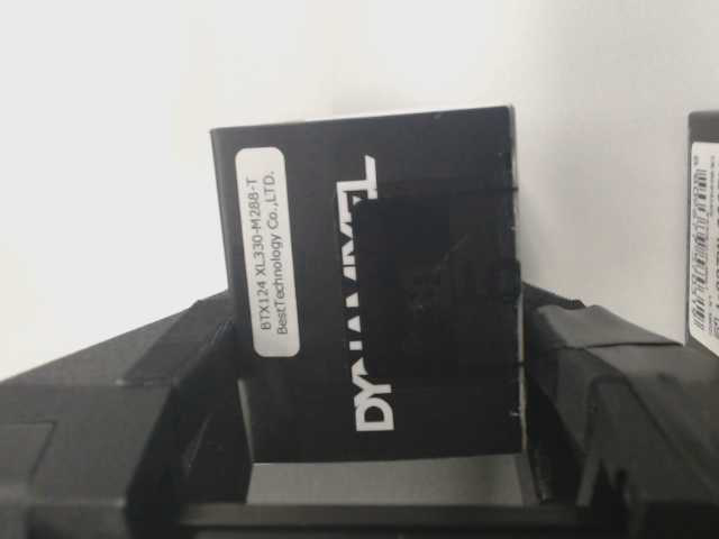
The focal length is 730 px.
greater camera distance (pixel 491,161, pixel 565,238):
Pixel 565,238.
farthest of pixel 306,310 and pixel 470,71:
Pixel 470,71.
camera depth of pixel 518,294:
0.12 m.
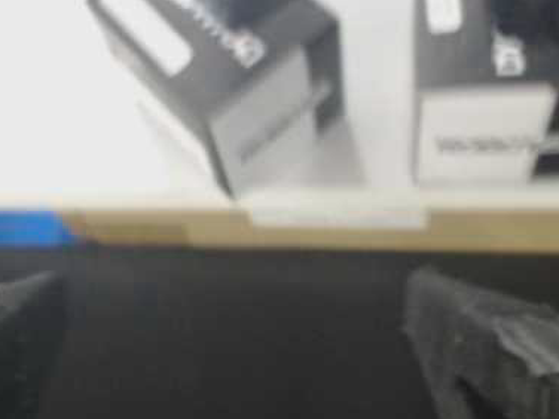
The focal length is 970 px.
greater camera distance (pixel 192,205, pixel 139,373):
Pixel 139,373.
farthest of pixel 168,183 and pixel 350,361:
Pixel 350,361.
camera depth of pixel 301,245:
0.41 m.
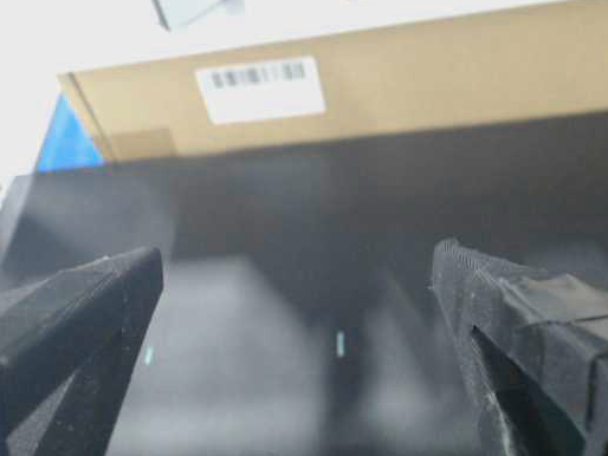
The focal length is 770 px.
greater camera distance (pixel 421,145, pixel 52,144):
Pixel 52,144.
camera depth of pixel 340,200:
0.44 m.
